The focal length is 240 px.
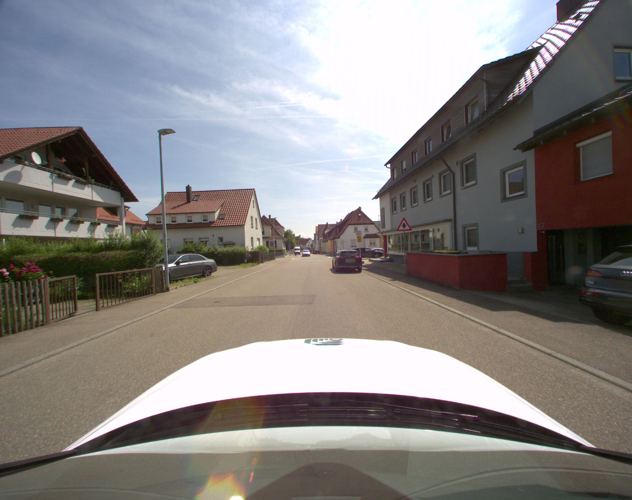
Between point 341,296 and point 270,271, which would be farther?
point 270,271

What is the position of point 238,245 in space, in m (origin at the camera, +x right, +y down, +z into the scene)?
(-9.35, -0.35, 27.01)

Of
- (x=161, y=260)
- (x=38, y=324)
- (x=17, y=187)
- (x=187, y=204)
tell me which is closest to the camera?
(x=38, y=324)

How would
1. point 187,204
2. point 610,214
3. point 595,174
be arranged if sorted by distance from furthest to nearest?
point 187,204 → point 595,174 → point 610,214

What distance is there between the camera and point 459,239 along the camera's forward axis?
1252 cm

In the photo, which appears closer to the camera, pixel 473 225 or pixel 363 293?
pixel 363 293

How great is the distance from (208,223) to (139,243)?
1764cm

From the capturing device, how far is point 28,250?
9.64 m

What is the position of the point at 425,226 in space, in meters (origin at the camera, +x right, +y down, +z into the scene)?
(7.04, -1.45, 15.90)

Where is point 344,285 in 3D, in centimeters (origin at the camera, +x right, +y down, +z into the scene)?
(104, 154, 1008)

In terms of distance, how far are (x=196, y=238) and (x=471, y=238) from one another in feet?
86.6

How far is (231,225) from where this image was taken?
2653 centimetres

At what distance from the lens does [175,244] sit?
26856 millimetres

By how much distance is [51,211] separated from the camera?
657 inches

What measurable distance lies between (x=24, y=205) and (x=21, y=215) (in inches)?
28.0

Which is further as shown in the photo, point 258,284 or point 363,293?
point 258,284

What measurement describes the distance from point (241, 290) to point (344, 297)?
14.2 ft

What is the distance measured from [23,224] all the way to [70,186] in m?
3.83

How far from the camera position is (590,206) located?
6795 millimetres

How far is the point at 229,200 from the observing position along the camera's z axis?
29844mm

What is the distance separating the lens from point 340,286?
9811 millimetres

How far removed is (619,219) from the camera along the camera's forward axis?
6.15 m

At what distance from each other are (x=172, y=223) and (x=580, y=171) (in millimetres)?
31688
